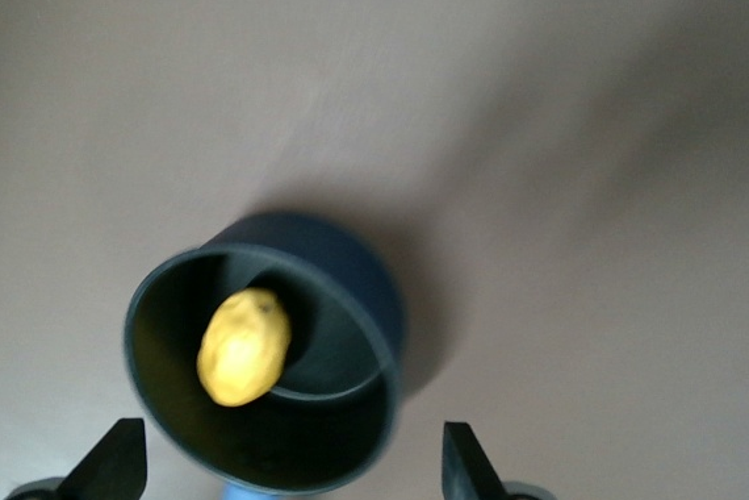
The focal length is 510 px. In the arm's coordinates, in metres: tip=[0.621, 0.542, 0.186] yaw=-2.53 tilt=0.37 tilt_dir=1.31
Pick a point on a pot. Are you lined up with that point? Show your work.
Pot: at (356, 284)
Going straight down, the gripper lands at: (366, 298)
Error right in the picture: about -0.009 m
Error up in the picture: about 0.000 m
Picture right, in the arm's axes = (cos(yaw), sin(yaw)) = (cos(-2.53), sin(-2.53)) = (-0.819, -0.574)
Picture up, in the arm's axes = (-sin(yaw), cos(yaw)) = (0.574, -0.819)
Move = error right * picture right + error up * picture up = -0.009 * (-0.819, -0.574) + 0.000 * (0.574, -0.819) = (0.007, 0.005) m
Target = tip + move = (0.621, 0.542) + (0.007, 0.005) = (0.628, 0.547) m
Length of the move = sqrt(0.007^2 + 0.005^2) = 0.009 m
Lined up (within 0.02 m)? 0.009 < 0.02, so yes
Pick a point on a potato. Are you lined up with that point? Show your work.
Potato: at (243, 346)
Going straight down, the gripper lands at: (366, 298)
Error right in the picture: about -0.085 m
Error up in the picture: about -0.058 m
Picture right, in the arm's axes = (cos(yaw), sin(yaw)) = (cos(-2.53), sin(-2.53)) = (-0.819, -0.574)
Picture up, in the arm's axes = (-sin(yaw), cos(yaw)) = (0.574, -0.819)
Move = error right * picture right + error up * picture up = -0.085 * (-0.819, -0.574) + (-0.058) * (0.574, -0.819) = (0.036, 0.096) m
Target = tip + move = (0.621, 0.542) + (0.036, 0.096) = (0.657, 0.638) m
Length of the move = sqrt(0.036^2 + 0.096^2) = 0.103 m
Lined up (within 0.02 m)? 0.103 >= 0.02, so no
